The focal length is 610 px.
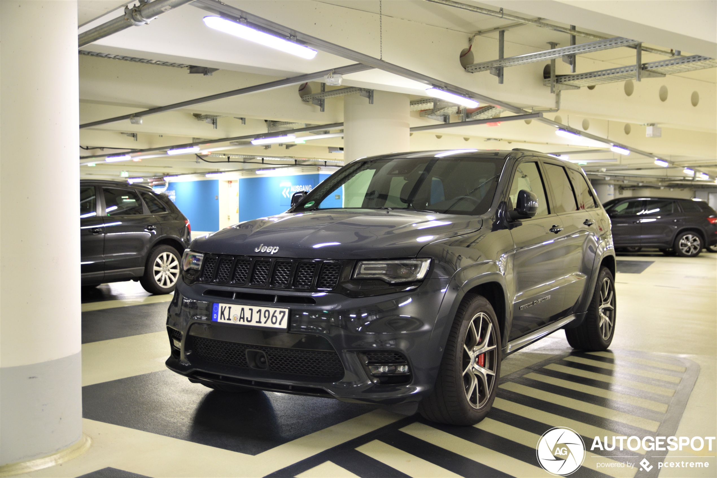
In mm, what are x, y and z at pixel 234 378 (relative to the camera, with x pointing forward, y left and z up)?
(3053, 621, -697)

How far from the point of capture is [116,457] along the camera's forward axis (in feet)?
9.70

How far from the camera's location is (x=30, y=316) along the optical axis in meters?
2.87

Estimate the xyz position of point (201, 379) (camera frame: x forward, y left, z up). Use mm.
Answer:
(3254, 838, -747)

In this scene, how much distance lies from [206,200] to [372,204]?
29.1 metres

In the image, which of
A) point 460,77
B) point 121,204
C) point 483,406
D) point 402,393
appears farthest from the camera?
point 460,77

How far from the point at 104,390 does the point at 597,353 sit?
4.00 meters

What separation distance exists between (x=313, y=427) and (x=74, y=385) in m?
1.25

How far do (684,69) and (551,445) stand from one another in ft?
24.9

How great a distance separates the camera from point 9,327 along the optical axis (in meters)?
2.84

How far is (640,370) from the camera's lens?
475cm

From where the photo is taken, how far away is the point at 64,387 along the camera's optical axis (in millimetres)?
2971

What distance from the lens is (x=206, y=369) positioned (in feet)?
10.3

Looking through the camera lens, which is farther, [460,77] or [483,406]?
[460,77]

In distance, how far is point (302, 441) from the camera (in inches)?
124

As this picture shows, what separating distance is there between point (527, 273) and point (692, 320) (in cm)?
425

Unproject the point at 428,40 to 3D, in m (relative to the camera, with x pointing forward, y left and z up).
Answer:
(8.91, -1.02, 2.90)

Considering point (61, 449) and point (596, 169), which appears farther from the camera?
point (596, 169)

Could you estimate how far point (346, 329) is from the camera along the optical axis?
2.82 m

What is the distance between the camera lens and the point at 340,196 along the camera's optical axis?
6688mm

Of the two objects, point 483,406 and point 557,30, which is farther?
point 557,30

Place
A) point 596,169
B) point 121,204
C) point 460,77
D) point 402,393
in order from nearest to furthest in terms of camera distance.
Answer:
1. point 402,393
2. point 121,204
3. point 460,77
4. point 596,169

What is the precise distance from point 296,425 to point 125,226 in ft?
17.3
